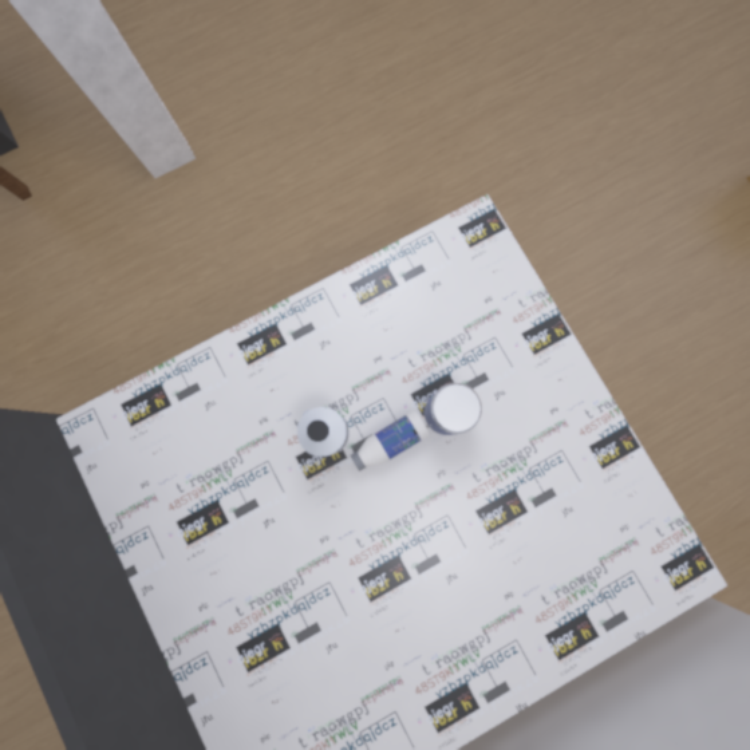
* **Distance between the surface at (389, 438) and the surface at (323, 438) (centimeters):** 13.9
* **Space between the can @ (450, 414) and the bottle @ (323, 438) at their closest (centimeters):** 12.6
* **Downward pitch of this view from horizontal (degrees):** 82
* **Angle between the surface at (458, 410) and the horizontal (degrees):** 0
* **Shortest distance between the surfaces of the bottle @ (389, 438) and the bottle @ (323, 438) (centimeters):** 1.6
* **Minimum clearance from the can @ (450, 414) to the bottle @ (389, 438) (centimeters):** 0.9
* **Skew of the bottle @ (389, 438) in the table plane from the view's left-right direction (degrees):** 31
